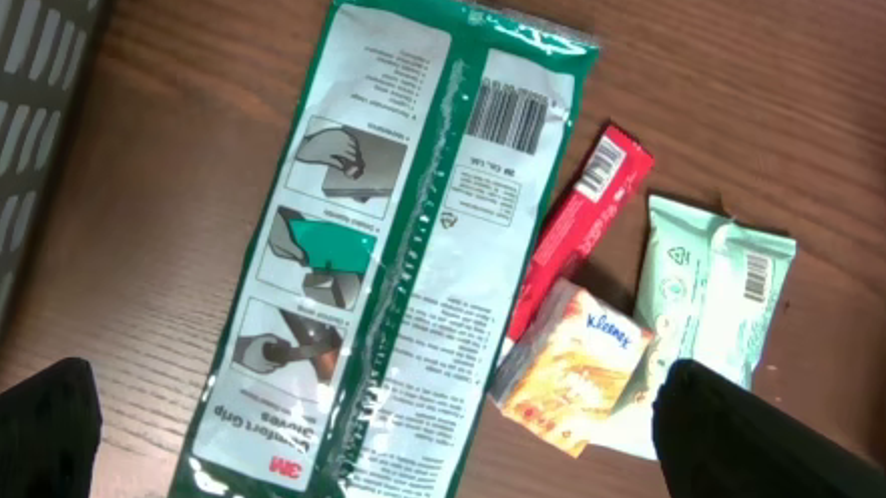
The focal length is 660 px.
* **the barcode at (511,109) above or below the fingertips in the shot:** above
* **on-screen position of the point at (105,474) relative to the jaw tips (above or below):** below
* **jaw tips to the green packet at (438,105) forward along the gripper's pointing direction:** 23.5 centimetres
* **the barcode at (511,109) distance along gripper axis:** 23.6 centimetres
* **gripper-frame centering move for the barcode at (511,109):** right: 6.9 centimetres and down: 4.8 centimetres
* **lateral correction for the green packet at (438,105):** right
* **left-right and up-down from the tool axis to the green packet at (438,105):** right: 3.2 centimetres and down: 4.6 centimetres
